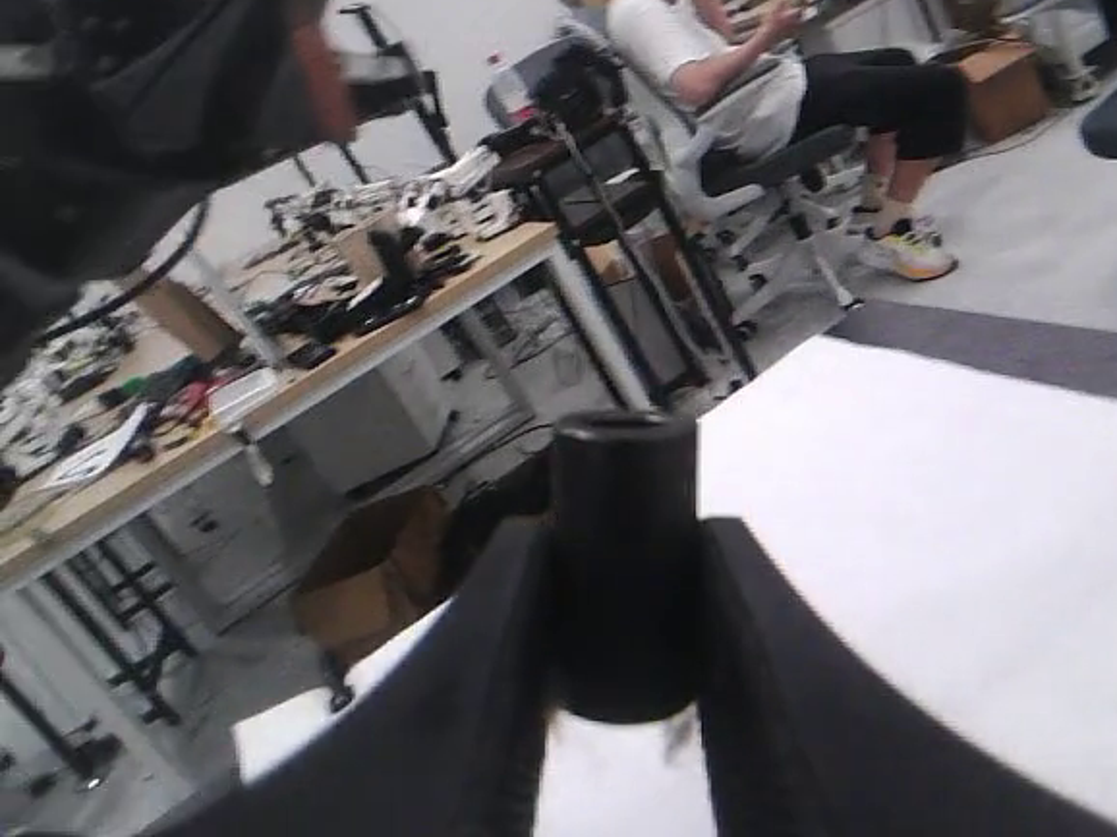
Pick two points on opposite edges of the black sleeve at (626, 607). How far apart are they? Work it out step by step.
Actual size ≈ 3.5 cm
Opposite edges: (623, 410), (629, 723)
Size in the image = √((629 - 623)² + (723 - 410)²) = 313 px
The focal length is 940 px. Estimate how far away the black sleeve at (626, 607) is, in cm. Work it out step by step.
Depth = focal length × actual size / size in the image = 940 × 3.5 / 313 = 10.5 cm
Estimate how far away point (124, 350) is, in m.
3.123
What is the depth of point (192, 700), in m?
2.620
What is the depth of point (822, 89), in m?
2.644
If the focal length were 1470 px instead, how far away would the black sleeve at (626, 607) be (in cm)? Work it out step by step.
Depth = focal length × actual size / size in the image = 1470 × 3.5 / 313 = 16.4 cm
